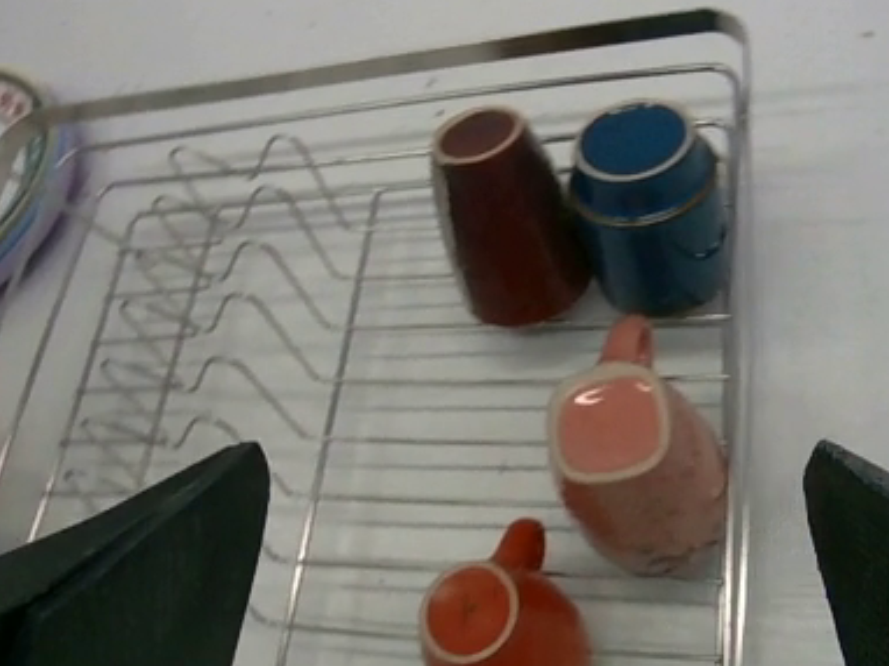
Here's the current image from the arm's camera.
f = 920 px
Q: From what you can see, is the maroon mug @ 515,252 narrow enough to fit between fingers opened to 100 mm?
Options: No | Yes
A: Yes
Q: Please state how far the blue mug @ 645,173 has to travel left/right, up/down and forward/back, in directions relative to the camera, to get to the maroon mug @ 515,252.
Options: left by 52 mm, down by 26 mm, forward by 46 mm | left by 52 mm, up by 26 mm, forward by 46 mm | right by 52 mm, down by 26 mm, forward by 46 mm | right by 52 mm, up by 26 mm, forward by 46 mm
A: left by 52 mm, down by 26 mm, forward by 46 mm
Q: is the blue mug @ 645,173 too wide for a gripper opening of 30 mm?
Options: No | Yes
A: Yes
